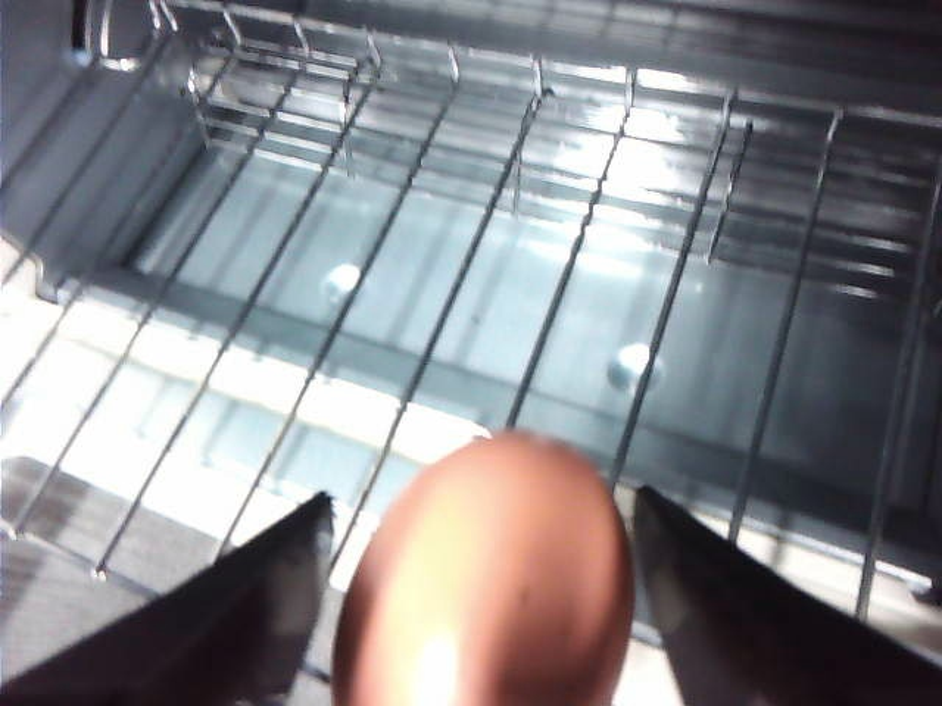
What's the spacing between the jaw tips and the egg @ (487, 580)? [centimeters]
Around 2.5 cm, I'd say.

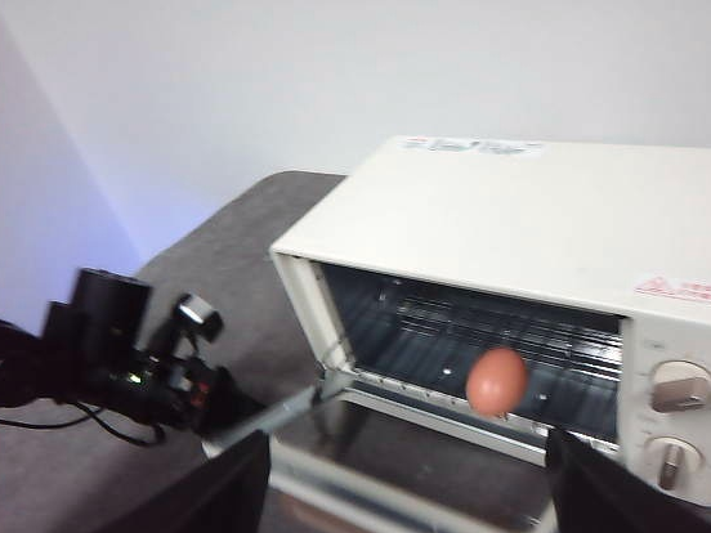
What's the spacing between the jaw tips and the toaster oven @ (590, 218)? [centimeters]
Around 34.4 cm, I'd say.

